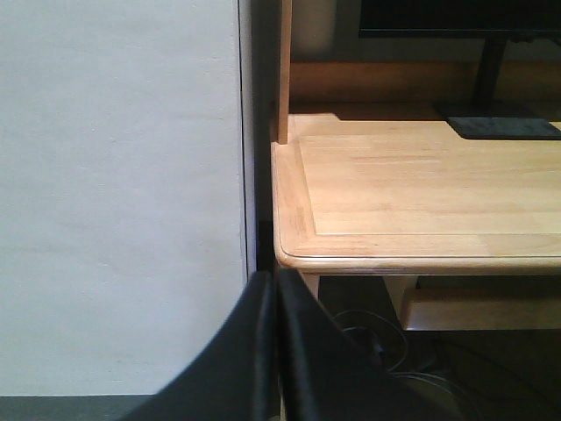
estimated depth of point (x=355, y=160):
663 mm.
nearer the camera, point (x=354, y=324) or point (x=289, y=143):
Point (x=289, y=143).
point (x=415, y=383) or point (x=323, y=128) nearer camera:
Point (x=323, y=128).
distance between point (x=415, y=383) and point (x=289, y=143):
855 mm.
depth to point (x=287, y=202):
555 mm.
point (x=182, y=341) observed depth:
921 mm.
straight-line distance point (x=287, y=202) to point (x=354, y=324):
937 mm.
